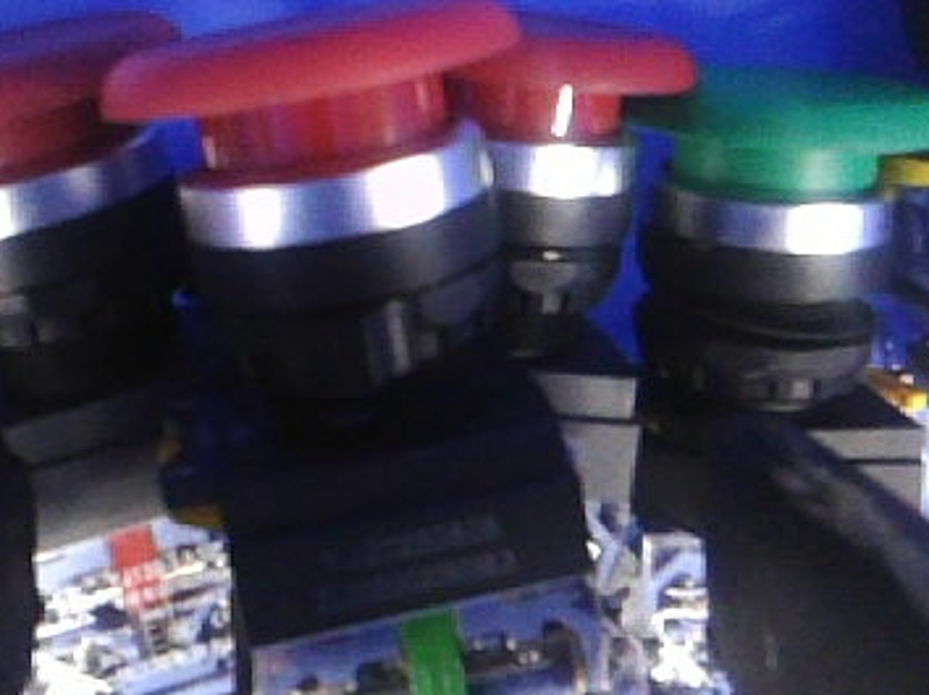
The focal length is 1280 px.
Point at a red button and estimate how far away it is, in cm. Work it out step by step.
Location: (303, 90)
Opposite edges: (124, 123), (471, 62)
Span in pixels = √((471 − 124)² + (123 − 62)²) = 352 px
Real span ≈ 3.0 cm
Depth = focal length × real span ÷ span in pixels = 1280 × 3.0 ÷ 352 = 10.9 cm
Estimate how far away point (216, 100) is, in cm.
10.6
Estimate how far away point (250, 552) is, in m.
0.115
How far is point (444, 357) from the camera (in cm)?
11.7
